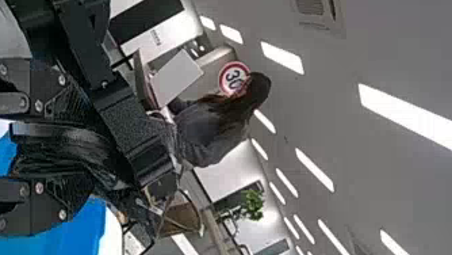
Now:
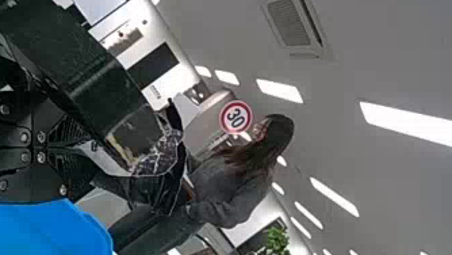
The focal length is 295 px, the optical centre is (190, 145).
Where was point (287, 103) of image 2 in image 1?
[287, 72]
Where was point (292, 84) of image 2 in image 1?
[296, 53]
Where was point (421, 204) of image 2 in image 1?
[392, 188]
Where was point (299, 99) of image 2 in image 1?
[301, 70]
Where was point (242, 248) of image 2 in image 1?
[219, 204]
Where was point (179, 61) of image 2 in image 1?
[184, 8]
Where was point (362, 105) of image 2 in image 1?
[360, 86]
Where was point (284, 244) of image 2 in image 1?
[259, 206]
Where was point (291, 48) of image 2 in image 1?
[303, 15]
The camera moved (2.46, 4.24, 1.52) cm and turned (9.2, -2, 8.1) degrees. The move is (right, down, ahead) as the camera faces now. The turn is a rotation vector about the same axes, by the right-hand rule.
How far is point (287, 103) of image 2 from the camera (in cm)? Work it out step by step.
Match in image 1: (287, 72)
Lens distortion: small
With the camera's turn undone = (287, 72) rotated by (-9.2, 2, -8.1) degrees = (288, 107)
Parallax in y = 107 - 103 = 4 px, too small to triangulate
Depth ≈ 437.4 cm
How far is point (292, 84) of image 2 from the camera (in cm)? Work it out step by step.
Match in image 1: (296, 53)
Lens distortion: small
With the camera's turn undone = (296, 53) rotated by (-9.2, 2, -8.1) degrees = (293, 88)
Parallax in y = 88 - 84 = 4 px, too small to triangulate
Depth ≈ 390.7 cm
